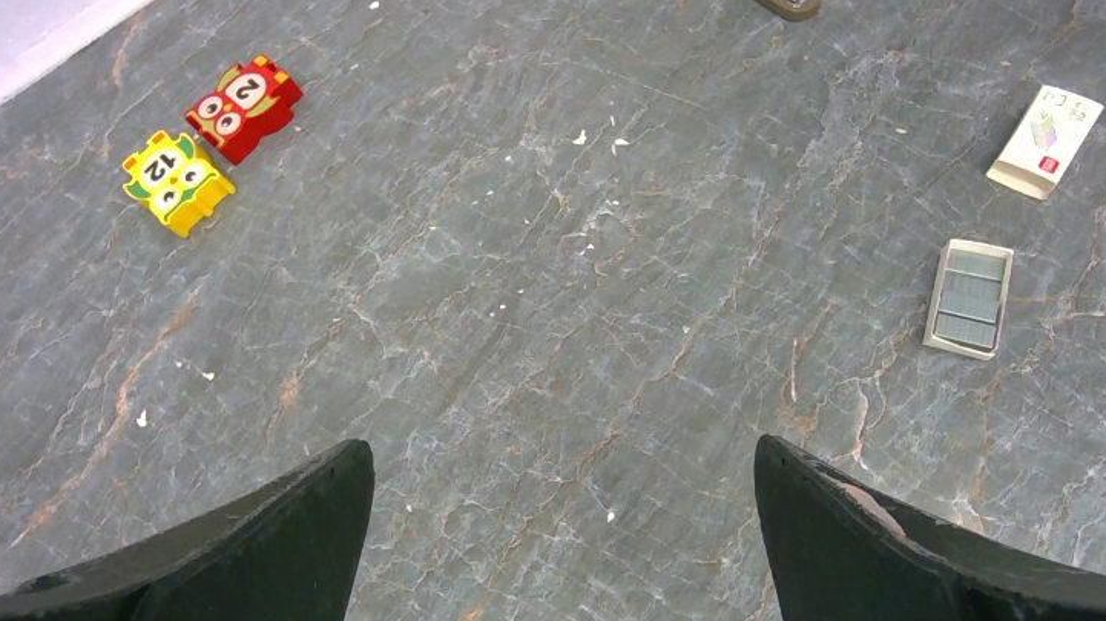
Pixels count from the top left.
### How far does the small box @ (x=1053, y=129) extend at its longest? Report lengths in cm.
approximately 5.6 centimetres

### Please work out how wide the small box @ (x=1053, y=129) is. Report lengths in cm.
approximately 3.0 centimetres

